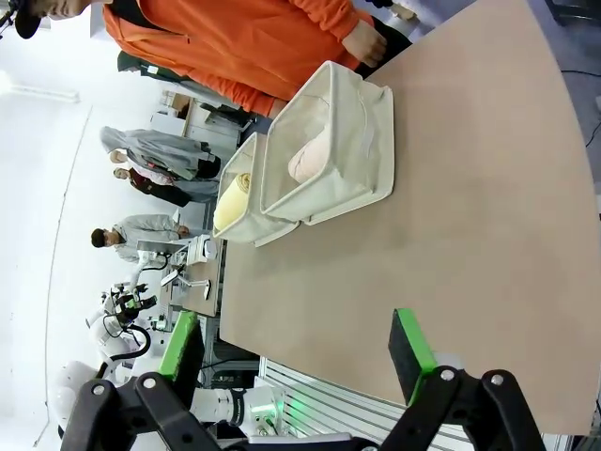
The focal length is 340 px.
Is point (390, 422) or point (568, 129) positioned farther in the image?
point (390, 422)

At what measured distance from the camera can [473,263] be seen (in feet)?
1.25

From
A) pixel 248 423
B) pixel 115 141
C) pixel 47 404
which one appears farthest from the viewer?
pixel 47 404

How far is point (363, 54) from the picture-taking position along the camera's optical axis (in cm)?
72.1

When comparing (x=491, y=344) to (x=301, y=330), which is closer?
(x=491, y=344)

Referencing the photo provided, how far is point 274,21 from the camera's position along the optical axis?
0.71 meters

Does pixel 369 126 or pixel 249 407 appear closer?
pixel 369 126

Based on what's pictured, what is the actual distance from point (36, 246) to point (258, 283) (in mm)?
4957

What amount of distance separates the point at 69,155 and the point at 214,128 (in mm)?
2686

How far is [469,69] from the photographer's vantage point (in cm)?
42.1

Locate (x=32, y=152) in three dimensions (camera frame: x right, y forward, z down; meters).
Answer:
(-4.306, 4.158, -1.275)

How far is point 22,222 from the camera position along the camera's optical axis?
3953 mm

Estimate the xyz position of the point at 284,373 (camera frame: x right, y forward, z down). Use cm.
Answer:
(-5.5, 102.3, 44.8)

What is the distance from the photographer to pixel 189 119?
3.94 meters

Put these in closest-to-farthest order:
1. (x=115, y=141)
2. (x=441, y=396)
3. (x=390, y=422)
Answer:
(x=441, y=396) < (x=390, y=422) < (x=115, y=141)

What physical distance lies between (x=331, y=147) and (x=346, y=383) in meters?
0.39

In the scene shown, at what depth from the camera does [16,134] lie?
400.9 centimetres

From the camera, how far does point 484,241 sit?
1.226 ft

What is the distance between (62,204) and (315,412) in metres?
5.25

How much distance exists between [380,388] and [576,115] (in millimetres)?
459

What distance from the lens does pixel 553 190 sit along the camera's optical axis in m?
0.30

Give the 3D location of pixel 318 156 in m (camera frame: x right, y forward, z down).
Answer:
(0.033, 0.636, -0.144)

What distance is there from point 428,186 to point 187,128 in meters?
4.01
